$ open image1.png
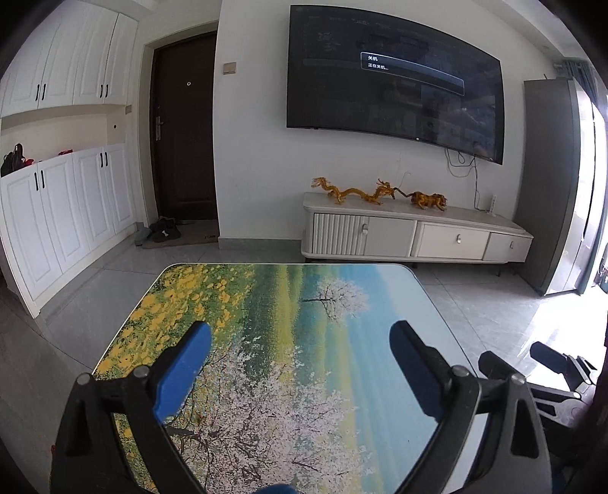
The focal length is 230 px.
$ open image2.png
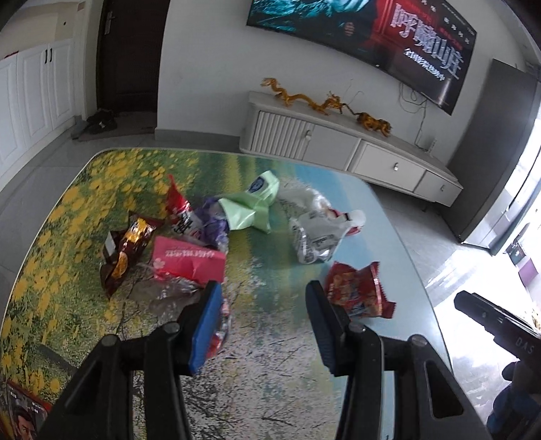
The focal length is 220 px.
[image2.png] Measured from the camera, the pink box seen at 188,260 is 0.19 m away.
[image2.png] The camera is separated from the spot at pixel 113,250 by 0.18 m.
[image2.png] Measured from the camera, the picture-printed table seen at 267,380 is 0.15 m away.
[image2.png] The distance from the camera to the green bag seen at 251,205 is 0.26 m.
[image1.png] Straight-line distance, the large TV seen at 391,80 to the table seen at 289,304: 1.36 m.
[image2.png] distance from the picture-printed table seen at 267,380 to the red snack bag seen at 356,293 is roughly 0.12 m
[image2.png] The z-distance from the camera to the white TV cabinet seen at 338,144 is 1.12 m.
